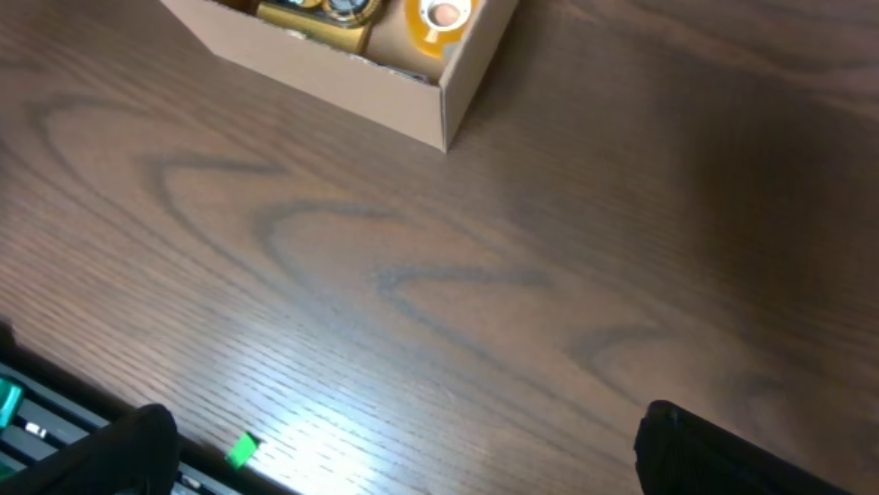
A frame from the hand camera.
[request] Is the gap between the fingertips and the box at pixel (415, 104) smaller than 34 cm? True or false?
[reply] true
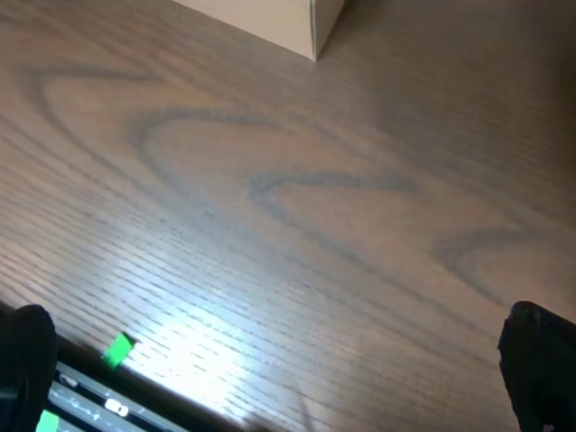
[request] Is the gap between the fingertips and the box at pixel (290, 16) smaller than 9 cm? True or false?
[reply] false
